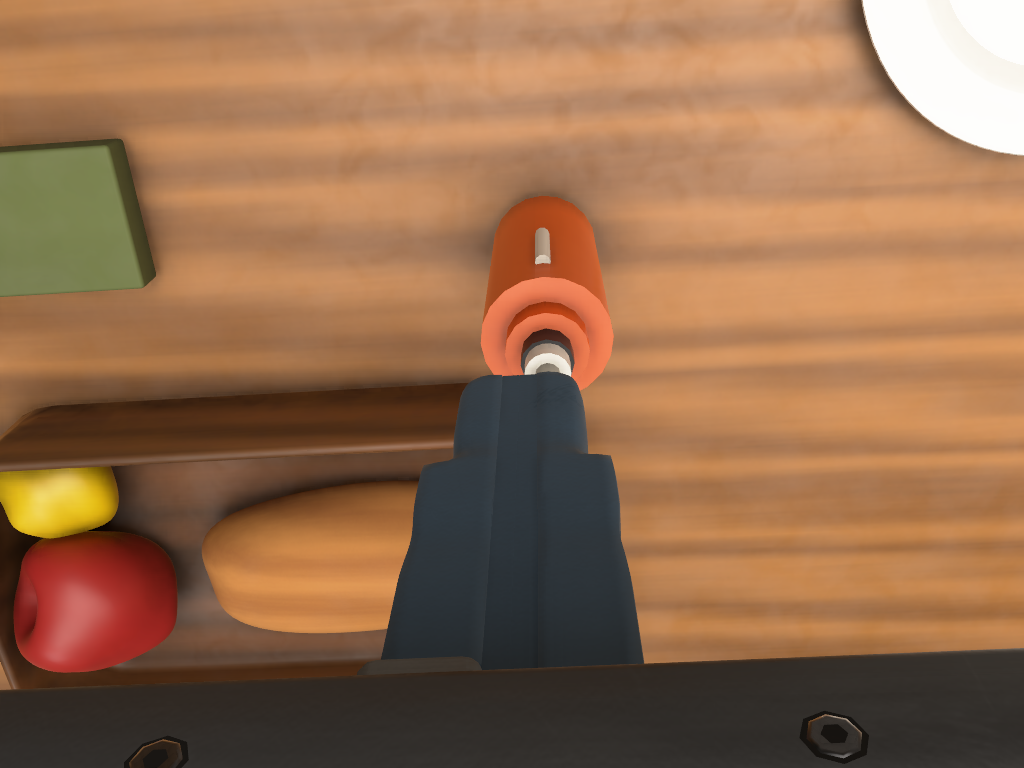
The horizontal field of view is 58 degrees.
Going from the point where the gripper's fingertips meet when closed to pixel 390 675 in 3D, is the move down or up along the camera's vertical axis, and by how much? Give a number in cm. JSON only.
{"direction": "down", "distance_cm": 1.7}

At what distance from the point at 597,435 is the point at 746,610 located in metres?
0.207

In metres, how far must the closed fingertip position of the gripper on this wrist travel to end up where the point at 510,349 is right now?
0.296

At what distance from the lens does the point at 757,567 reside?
74.0 cm

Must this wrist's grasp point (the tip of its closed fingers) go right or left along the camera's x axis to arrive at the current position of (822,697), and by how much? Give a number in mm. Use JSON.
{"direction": "right", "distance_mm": 22}

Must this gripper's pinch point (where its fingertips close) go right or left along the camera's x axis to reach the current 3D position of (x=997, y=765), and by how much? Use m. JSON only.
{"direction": "right", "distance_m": 0.031}

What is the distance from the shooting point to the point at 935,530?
721 mm

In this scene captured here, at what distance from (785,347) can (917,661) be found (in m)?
0.608

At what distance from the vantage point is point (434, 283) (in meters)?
0.643

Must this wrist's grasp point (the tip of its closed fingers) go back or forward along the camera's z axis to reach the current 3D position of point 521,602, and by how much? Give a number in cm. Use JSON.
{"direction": "back", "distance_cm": 6.0}

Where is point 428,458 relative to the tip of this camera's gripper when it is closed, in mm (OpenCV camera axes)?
(-65, 49, 531)

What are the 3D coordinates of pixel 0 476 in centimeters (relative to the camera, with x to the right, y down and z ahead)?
(-35.3, 6.4, 63.8)

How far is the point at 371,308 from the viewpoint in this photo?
652 mm

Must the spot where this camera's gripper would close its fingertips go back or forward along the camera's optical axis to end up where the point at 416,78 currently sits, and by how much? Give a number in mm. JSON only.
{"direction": "forward", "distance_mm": 421}

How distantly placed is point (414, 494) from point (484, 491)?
55.9cm

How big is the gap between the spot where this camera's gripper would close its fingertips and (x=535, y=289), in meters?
0.303

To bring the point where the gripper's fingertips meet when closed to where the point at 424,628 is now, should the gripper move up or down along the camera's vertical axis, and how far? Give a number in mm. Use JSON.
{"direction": "down", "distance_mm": 19}

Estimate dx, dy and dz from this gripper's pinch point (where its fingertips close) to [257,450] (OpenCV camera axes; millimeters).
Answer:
(-168, 36, 438)

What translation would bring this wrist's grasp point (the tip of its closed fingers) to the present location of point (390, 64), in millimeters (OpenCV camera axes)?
(-78, -208, 417)

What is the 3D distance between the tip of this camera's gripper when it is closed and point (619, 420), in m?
0.528
